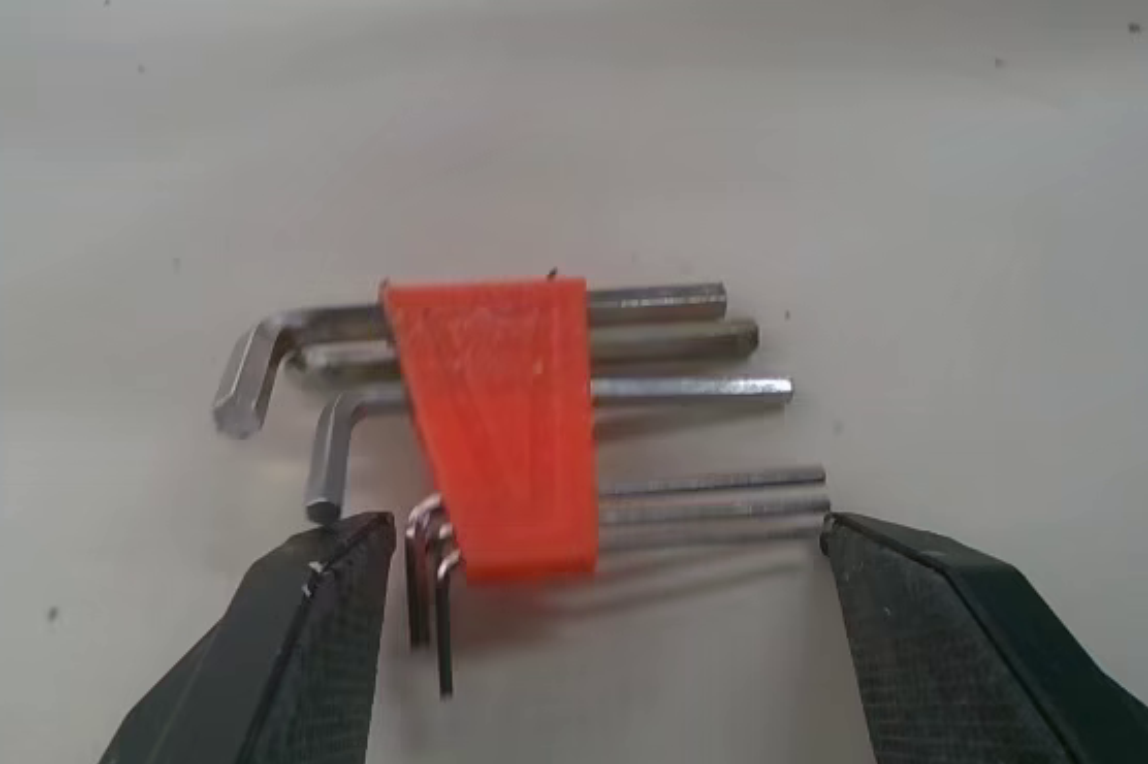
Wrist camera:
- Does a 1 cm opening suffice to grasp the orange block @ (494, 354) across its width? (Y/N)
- N.
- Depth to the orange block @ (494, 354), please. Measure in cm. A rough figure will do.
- 10 cm.
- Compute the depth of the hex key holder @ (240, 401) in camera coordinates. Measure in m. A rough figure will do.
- 0.10 m.
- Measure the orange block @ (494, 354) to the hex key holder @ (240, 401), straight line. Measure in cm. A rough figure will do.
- 3 cm.
